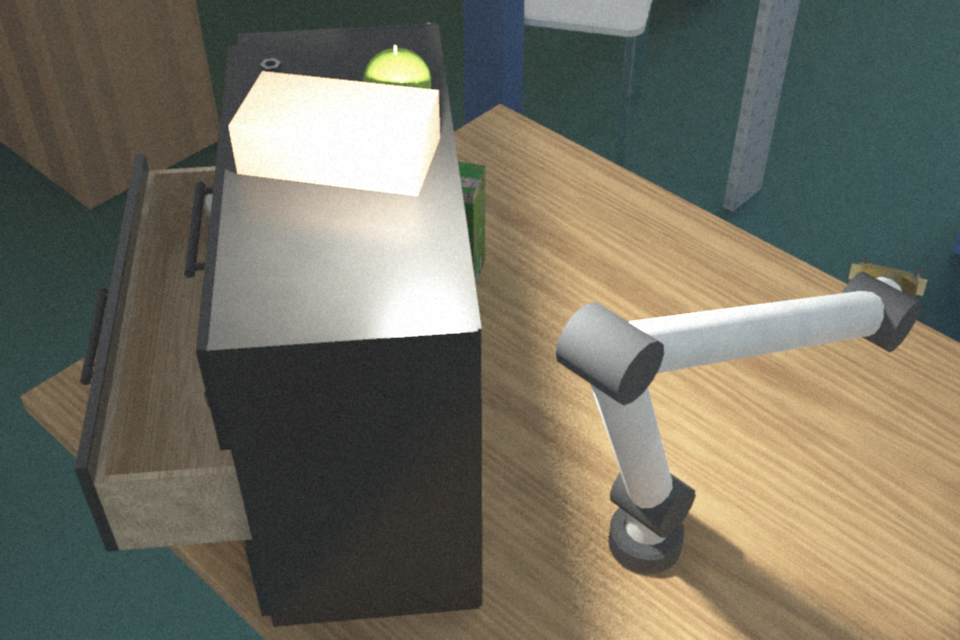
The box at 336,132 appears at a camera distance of one hundred eight centimetres.
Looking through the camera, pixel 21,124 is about three hundred twenty-four centimetres away.
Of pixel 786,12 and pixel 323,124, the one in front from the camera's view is pixel 323,124.
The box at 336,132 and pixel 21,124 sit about two hundred forty-seven centimetres from each other.
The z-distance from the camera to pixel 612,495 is one hundred twenty-seven centimetres.
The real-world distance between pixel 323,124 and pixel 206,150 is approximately two hundred forty-three centimetres.
